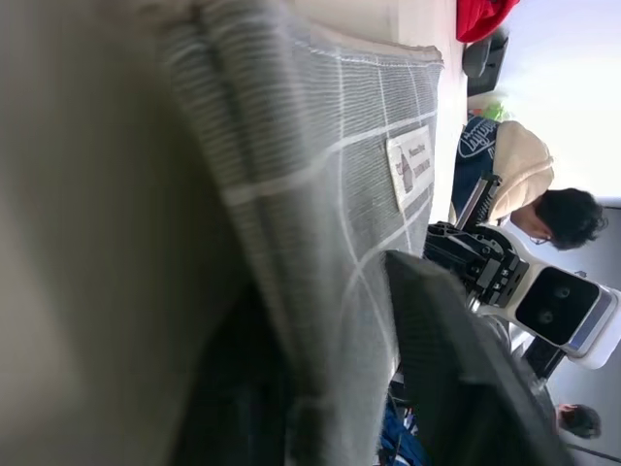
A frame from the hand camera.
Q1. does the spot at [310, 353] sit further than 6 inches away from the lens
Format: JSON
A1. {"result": false}

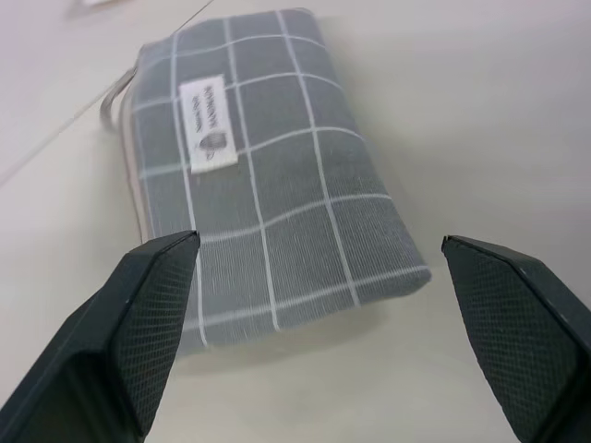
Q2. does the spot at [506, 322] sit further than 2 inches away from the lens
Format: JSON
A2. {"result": true}

